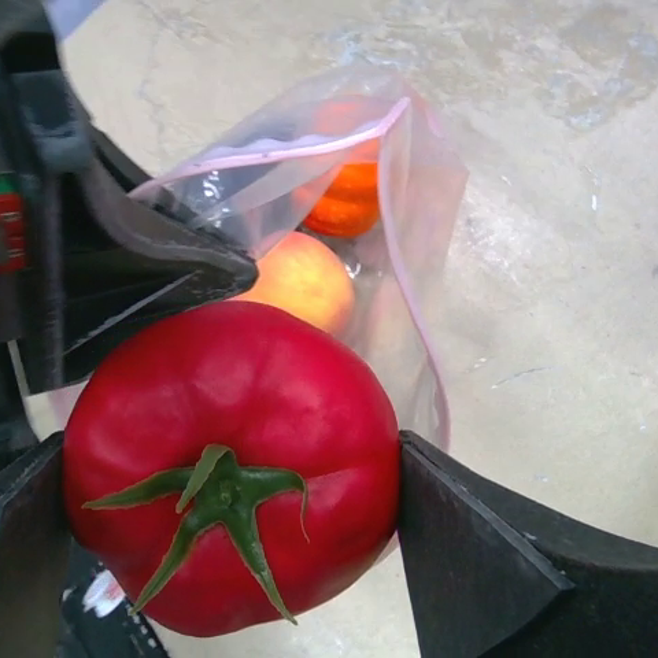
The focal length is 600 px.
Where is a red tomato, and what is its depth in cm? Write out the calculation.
Pixel: (232, 405)
Opposite edges: (124, 343), (344, 588)
Span in the image = √((344 - 124)² + (588 - 343)²) = 329 px
Actual span ≈ 6.9 cm
Distance from the camera = focal length × actual span / span in the image = 600 × 6.9 / 329 = 12.6 cm
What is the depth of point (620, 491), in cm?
31.4
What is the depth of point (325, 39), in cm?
44.3
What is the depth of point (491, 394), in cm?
34.7
